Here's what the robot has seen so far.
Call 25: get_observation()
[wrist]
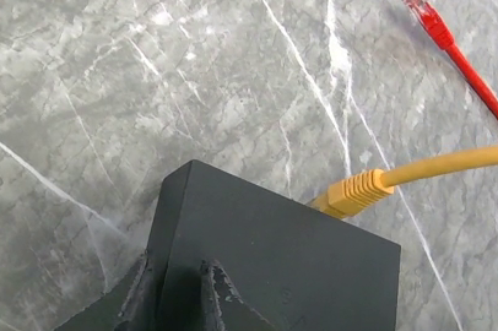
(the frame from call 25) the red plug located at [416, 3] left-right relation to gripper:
Right.
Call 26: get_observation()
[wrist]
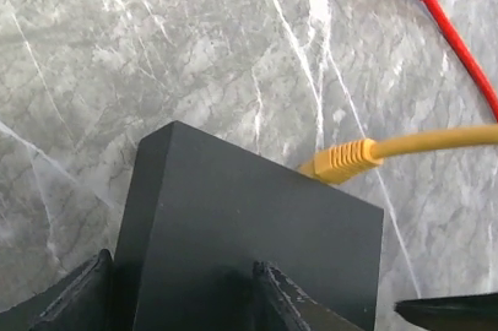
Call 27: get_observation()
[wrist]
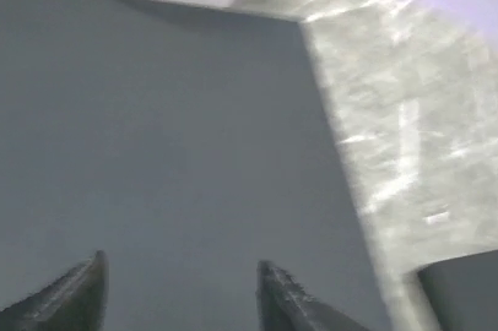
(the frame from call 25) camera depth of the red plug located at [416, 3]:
26.0 centimeters.
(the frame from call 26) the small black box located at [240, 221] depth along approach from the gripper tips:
1.3 centimeters.
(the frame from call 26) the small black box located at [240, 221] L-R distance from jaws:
1.8 centimeters right.
